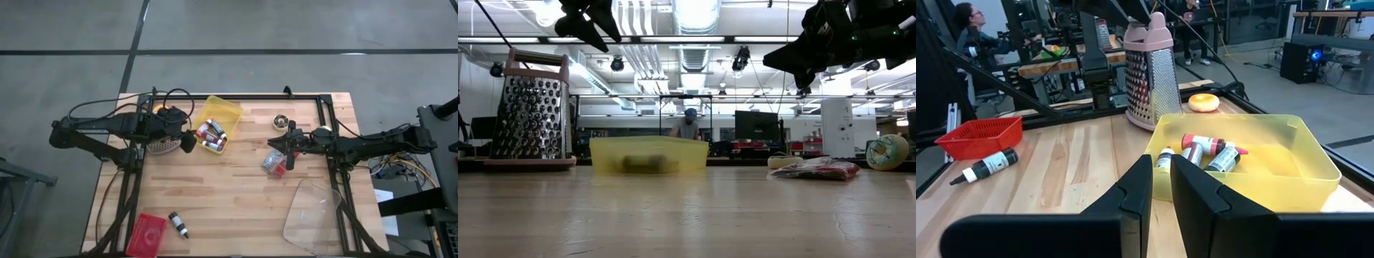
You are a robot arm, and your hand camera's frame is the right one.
the black bottle near x=987, y=166 grip opening (centimetres): 3.4
the orange donut near x=1204, y=102 or the metal grater near x=1149, y=71 in front: metal grater
